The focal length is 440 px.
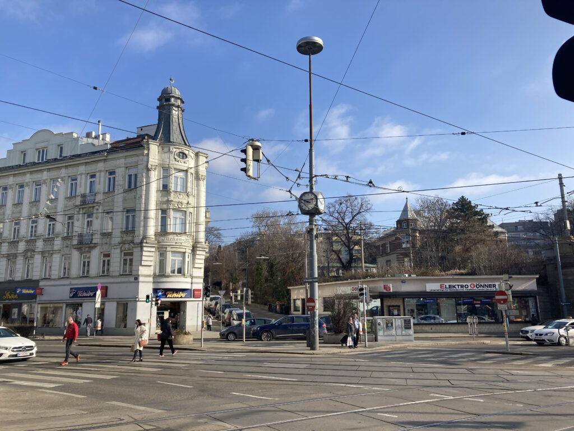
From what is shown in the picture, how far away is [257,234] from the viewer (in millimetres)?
60719

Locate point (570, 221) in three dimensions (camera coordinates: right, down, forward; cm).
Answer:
(3685, 84, 5691)

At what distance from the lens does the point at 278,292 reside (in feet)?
178

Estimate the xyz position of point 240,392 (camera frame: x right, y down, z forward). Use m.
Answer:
(-1.02, 3.90, 9.66)

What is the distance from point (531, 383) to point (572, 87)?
1104 cm

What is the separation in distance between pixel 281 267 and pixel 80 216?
27.1m

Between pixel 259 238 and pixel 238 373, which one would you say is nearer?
pixel 238 373

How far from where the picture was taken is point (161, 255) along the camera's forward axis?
35312mm

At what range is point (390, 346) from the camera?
22.1m

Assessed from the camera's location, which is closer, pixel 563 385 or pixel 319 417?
pixel 319 417

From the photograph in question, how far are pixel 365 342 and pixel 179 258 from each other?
18.7 metres

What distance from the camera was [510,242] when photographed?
212ft

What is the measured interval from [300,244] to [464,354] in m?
40.5

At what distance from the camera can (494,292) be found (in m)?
35.1

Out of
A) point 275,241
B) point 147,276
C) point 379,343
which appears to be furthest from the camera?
point 275,241

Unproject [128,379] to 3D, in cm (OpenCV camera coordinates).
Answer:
(-427, 441, 1176)

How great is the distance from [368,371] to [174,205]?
25923mm

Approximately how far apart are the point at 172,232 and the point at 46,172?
14.5 meters

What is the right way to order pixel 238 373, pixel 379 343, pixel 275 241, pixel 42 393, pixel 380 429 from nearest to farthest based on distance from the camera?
1. pixel 380 429
2. pixel 42 393
3. pixel 238 373
4. pixel 379 343
5. pixel 275 241

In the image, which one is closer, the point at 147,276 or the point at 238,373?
the point at 238,373

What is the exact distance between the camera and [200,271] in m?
36.9

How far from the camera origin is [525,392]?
32.2ft

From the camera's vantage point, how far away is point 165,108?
38.1 meters
